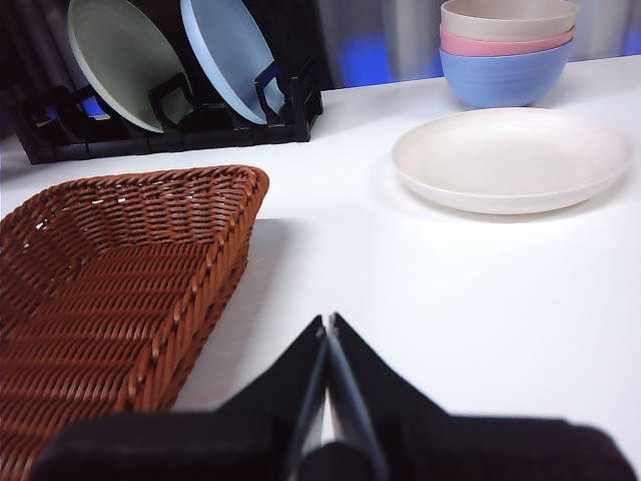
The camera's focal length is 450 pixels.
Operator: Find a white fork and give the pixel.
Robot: Not in the image
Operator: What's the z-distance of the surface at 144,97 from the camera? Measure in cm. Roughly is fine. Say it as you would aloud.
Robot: Sixty centimetres
